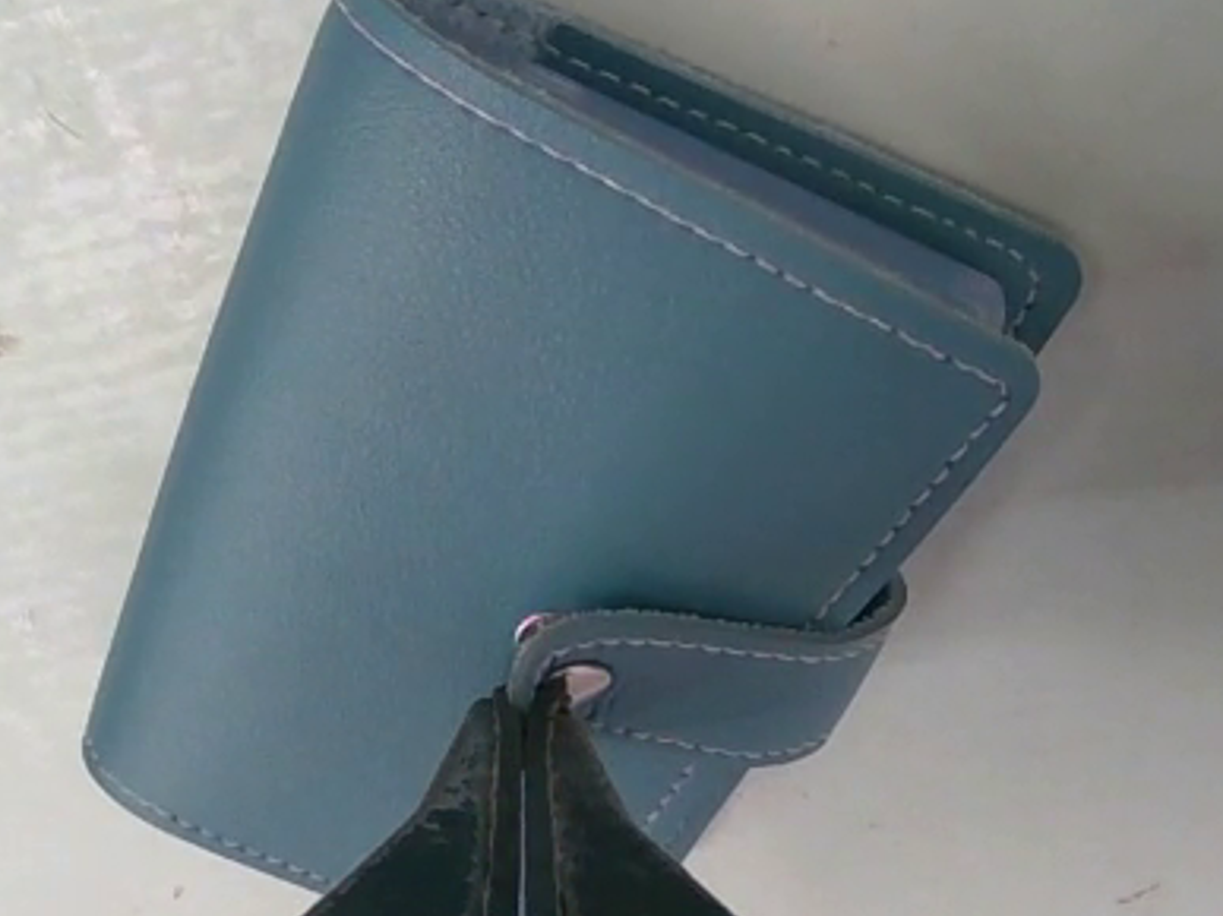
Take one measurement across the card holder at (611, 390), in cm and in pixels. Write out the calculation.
Real size ≈ 7.7 cm
Opposite edges: (206, 357), (887, 635)
Size in the image = sqrt((887 - 206)^2 + (635 - 357)^2) = 736 px
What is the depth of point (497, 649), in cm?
14.8
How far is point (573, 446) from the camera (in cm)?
13.3
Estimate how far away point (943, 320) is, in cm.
12.1
